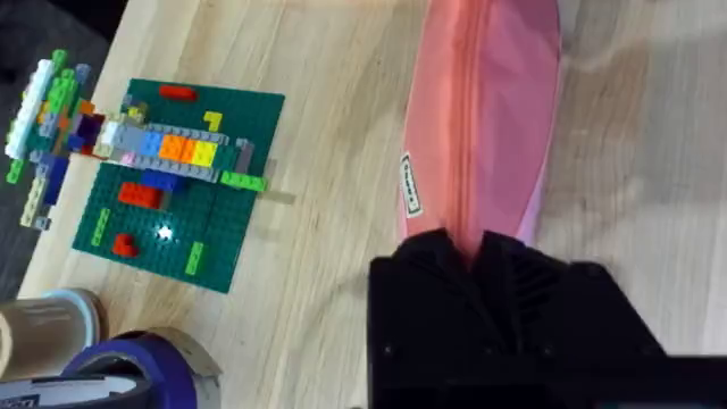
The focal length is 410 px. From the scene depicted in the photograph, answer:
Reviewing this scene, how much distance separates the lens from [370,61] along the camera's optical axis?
0.32 metres

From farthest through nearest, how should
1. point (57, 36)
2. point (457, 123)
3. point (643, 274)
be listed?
point (57, 36) > point (643, 274) > point (457, 123)

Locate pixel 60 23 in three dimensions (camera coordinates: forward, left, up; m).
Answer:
(1.781, 1.290, 0.798)

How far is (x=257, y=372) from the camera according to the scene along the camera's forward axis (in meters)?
0.29

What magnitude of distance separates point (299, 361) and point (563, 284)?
0.20 m

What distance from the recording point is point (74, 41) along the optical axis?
1730 mm

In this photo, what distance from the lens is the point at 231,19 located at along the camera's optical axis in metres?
0.37

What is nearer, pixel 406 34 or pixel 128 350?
pixel 128 350

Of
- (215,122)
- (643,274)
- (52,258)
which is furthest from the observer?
(52,258)

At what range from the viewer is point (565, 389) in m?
0.09

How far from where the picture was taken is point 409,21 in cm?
31.7

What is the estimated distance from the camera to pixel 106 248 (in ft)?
1.13

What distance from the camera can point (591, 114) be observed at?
0.871 feet

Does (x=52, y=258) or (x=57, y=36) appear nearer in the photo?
(x=52, y=258)

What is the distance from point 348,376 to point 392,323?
176 millimetres

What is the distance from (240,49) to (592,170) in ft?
0.95

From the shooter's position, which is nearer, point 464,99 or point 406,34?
point 464,99

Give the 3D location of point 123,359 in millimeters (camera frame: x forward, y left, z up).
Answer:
(266, 152, -97)

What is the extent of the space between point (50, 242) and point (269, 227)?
21.5 cm

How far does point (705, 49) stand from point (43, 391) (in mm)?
457

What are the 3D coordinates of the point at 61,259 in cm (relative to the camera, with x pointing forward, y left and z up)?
(36.0, 26.0, -4.4)

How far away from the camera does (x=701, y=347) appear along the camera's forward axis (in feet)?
0.73

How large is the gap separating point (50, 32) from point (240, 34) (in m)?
1.98
